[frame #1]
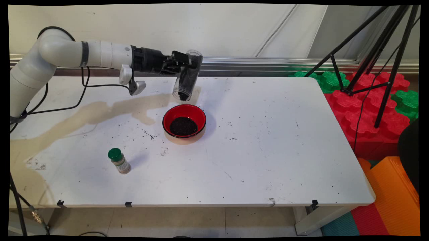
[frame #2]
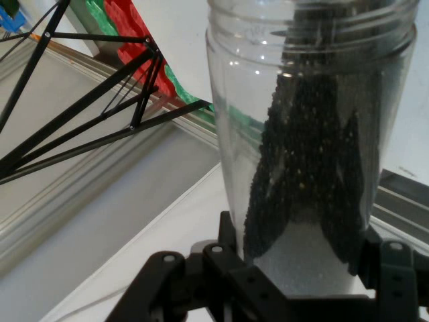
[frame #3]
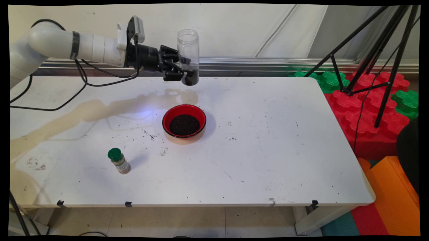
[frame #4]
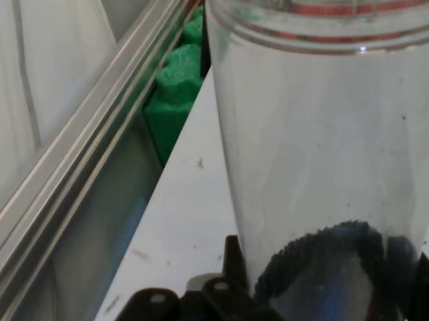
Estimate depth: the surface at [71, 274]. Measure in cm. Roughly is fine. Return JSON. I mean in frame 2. {"result_cm": 89}
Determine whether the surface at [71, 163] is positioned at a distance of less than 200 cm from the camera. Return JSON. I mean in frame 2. {"result": true}
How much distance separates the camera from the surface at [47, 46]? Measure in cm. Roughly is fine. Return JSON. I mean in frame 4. {"result_cm": 72}
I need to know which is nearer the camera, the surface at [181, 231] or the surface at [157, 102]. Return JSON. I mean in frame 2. {"result": "surface at [181, 231]"}
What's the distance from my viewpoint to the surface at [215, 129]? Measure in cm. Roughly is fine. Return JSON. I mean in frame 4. {"result_cm": 62}
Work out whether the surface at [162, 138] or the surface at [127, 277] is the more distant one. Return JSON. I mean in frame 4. {"result": "surface at [162, 138]"}
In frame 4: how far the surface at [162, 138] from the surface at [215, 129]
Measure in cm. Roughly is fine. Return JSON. {"result_cm": 29}
